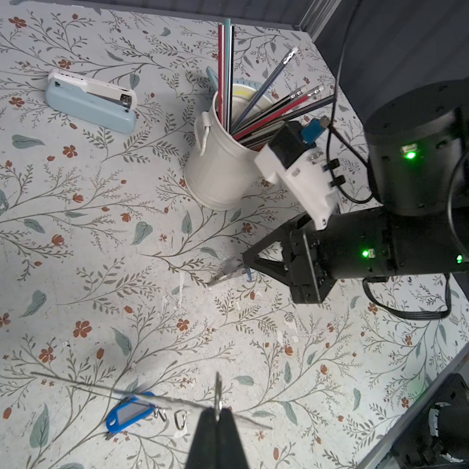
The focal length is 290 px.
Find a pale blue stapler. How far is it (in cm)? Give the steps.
Pixel: (91, 100)
Opposite edges: (85, 120), (97, 80)
Span in the image = √((97 - 85)² + (120 - 80)²) = 42 px
Real span ≈ 5.0 cm
Distance = focal length · real span / span in the image = 290 · 5.0 / 42 = 34.5 cm
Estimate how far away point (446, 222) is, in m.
0.202
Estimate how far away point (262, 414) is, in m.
0.334
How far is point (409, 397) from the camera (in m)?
0.428
